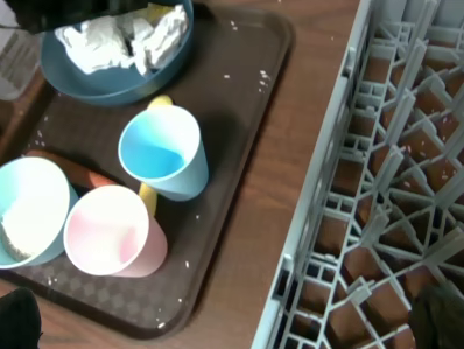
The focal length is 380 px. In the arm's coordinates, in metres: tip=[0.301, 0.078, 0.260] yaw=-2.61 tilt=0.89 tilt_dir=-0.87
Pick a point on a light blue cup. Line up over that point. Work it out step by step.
Light blue cup: pixel (28, 180)
Spot straight below the gripper: (274, 345)
Offset right in the image: about -0.268 m
Offset up in the image: about 0.170 m
Image right, in the arm's axes = (cos(yaw), sin(yaw)) = (cos(-2.61), sin(-2.61)) = (-0.862, -0.507)
Image up, in the arm's axes = (-sin(yaw), cos(yaw)) = (0.507, -0.862)
Move = offset right * image right + offset up * image up = -0.268 * (-0.862, -0.507) + 0.170 * (0.507, -0.862) = (0.317, -0.011) m
New position = tip + move = (0.301, 0.078) + (0.317, -0.011) = (0.618, 0.067) m
Distance to move = sqrt(0.317^2 + (-0.011)^2) = 0.317 m
Lined up already (within 0.02 m)? 0.317 >= 0.02, so no
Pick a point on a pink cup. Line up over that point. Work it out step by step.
Pink cup: pixel (113, 235)
Spot straight below the gripper: (274, 345)
Offset right in the image: about -0.158 m
Offset up in the image: about 0.102 m
Image right, in the arm's axes = (cos(yaw), sin(yaw)) = (cos(-2.61), sin(-2.61)) = (-0.862, -0.507)
Image up, in the arm's axes = (-sin(yaw), cos(yaw)) = (0.507, -0.862)
Move = offset right * image right + offset up * image up = -0.158 * (-0.862, -0.507) + 0.102 * (0.507, -0.862) = (0.188, -0.008) m
New position = tip + move = (0.301, 0.078) + (0.188, -0.008) = (0.489, 0.070) m
Distance to move = sqrt(0.188^2 + (-0.008)^2) = 0.188 m
Lined up already (within 0.02 m)? 0.188 >= 0.02, so no
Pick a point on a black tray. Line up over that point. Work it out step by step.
Black tray: pixel (142, 306)
Spot straight below the gripper: (274, 345)
Offset right in the image: about -0.132 m
Offset up in the image: about 0.037 m
Image right, in the arm's axes = (cos(yaw), sin(yaw)) = (cos(-2.61), sin(-2.61)) = (-0.862, -0.507)
Image up, in the arm's axes = (-sin(yaw), cos(yaw)) = (0.507, -0.862)
Move = offset right * image right + offset up * image up = -0.132 * (-0.862, -0.507) + 0.037 * (0.507, -0.862) = (0.133, 0.035) m
New position = tip + move = (0.301, 0.078) + (0.133, 0.035) = (0.434, 0.113) m
Distance to move = sqrt(0.133^2 + 0.035^2) = 0.138 m
Lined up already (within 0.02 m)? 0.138 >= 0.02, so no
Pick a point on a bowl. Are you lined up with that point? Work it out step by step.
Bowl: pixel (117, 93)
Spot straight below the gripper: (274, 345)
Offset right in the image: about -0.165 m
Offset up in the image: about 0.263 m
Image right, in the arm's axes = (cos(yaw), sin(yaw)) = (cos(-2.61), sin(-2.61)) = (-0.862, -0.507)
Image up, in the arm's axes = (-sin(yaw), cos(yaw)) = (0.507, -0.862)
Move = offset right * image right + offset up * image up = -0.165 * (-0.862, -0.507) + 0.263 * (0.507, -0.862) = (0.276, -0.143) m
New position = tip + move = (0.301, 0.078) + (0.276, -0.143) = (0.577, -0.065) m
Distance to move = sqrt(0.276^2 + (-0.143)^2) = 0.311 m
Lined up (within 0.02 m)? 0.311 >= 0.02, so no
